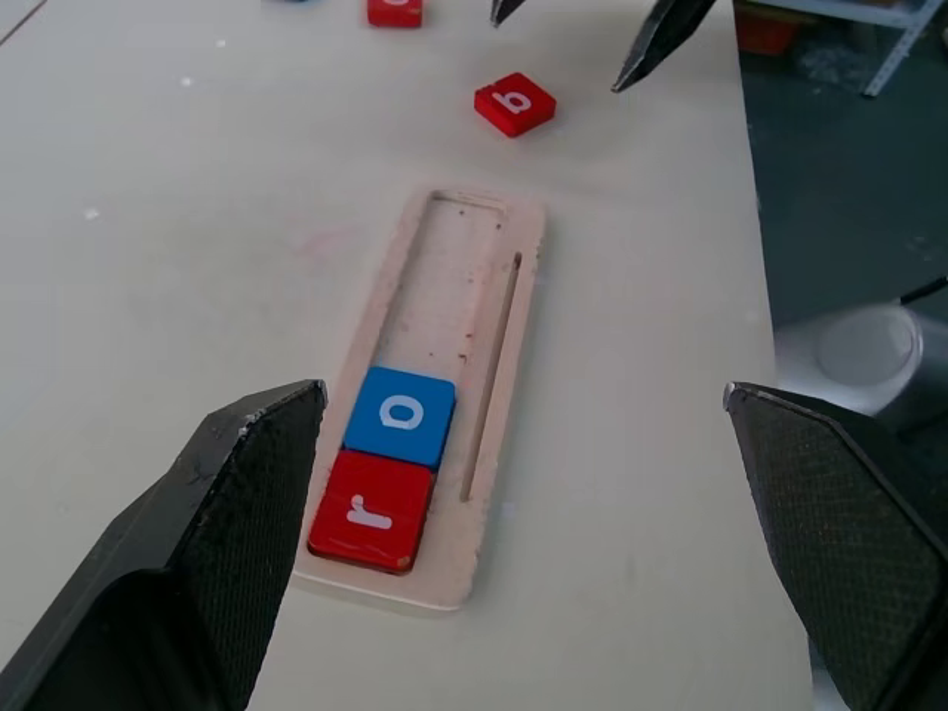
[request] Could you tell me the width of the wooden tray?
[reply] 5.7 centimetres or so.
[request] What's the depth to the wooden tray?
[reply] Maybe 22.1 centimetres.
